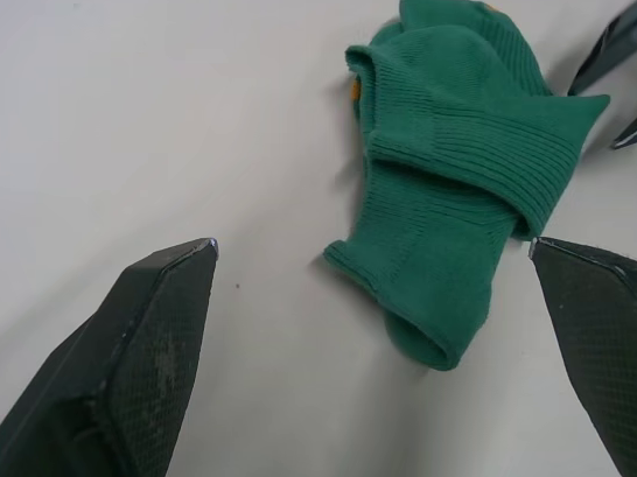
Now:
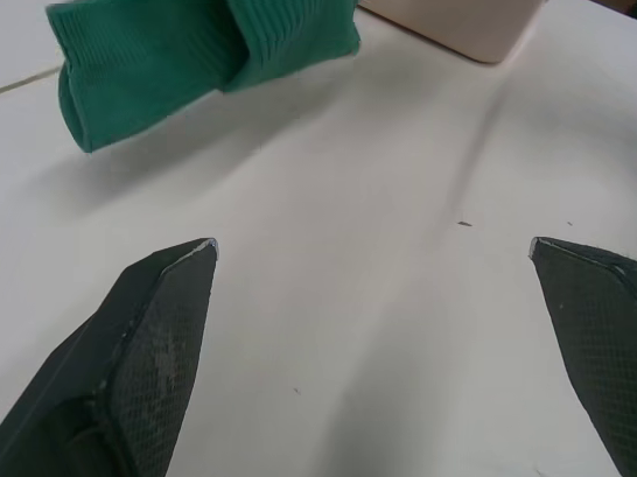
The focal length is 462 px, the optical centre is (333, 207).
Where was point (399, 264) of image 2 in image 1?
hidden
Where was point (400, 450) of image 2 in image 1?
[471, 346]
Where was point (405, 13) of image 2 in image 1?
out of view
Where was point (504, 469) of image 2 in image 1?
hidden
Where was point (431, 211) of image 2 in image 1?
hidden
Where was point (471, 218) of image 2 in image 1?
hidden
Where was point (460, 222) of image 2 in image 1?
hidden
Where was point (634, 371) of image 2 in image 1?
on the gripper
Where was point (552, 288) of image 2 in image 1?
on the gripper
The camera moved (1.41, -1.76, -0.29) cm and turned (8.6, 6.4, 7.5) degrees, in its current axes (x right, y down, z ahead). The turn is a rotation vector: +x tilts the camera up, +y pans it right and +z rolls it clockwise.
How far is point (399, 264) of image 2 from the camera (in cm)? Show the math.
Same point in image 1: hidden, so can't triangulate
Depth ≈ 21.1 cm
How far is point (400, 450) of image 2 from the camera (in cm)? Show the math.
Same point in image 1: (471, 346)
Lens distortion: small
Corrected for the turn = (471, 346) rotated by (-8.6, -6.4, -7.5) degrees = (444, 403)
Shift in y = 403 - 450 = -47 px
Pixels from centre = 403 - 207 = 196 px
Depth = (focal length × move down - pixels from centre × move ahead) / shift = (462 × (-1.76) - 196 × (-0.29)) / (-47) = (-813.12 - (-56.84)) / (-47) = -756.28 / (-47) = 16.1 cm
